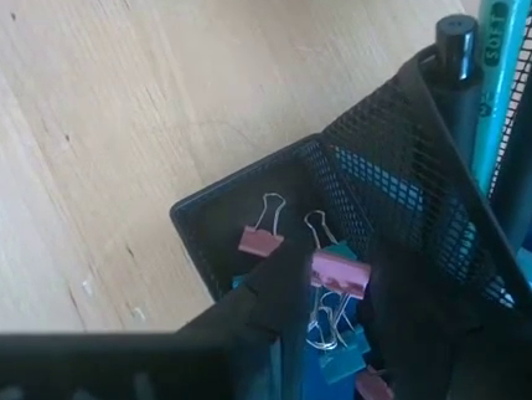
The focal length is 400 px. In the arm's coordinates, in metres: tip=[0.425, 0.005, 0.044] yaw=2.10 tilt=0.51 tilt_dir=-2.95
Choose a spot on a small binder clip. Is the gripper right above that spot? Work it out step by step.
Small binder clip: pixel (259, 242)
Going straight down, the gripper lands at: (315, 251)
Offset right in the picture ≈ -0.021 m
Offset up in the picture ≈ 0.003 m
Picture right, in the arm's axes = (cos(yaw), sin(yaw)) = (cos(2.10), sin(2.10)) = (-0.505, 0.863)
Picture up, in the arm's axes = (-sin(yaw), cos(yaw)) = (-0.863, -0.505)
Move = offset right × picture right + offset up × picture up = -0.021 × (-0.505, 0.863) + 0.003 × (-0.863, -0.505) = (0.008, -0.020) m
Goal = tip + move = (0.425, 0.005) + (0.008, -0.020) = (0.433, -0.015) m
Distance to move = √(0.008² + (-0.020)²) = 0.022 m
Lined up (within 0.02 m)? 0.022 ≥ 0.02, so no
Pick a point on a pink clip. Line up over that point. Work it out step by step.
Pink clip: pixel (375, 391)
Going straight down, the gripper lands at: (315, 251)
Offset right in the picture ≈ 0.022 m
Offset up in the picture ≈ -0.050 m
Picture right, in the arm's axes = (cos(yaw), sin(yaw)) = (cos(2.10), sin(2.10)) = (-0.505, 0.863)
Picture up, in the arm's axes = (-sin(yaw), cos(yaw)) = (-0.863, -0.505)
Move = offset right × picture right + offset up × picture up = 0.022 × (-0.505, 0.863) + (-0.050) × (-0.863, -0.505) = (0.032, 0.044) m
Goal = tip + move = (0.425, 0.005) + (0.032, 0.044) = (0.457, 0.049) m
Distance to move = √(0.032² + 0.044²) = 0.054 m
Already lined up (within 0.02 m)? 0.054 ≥ 0.02, so no
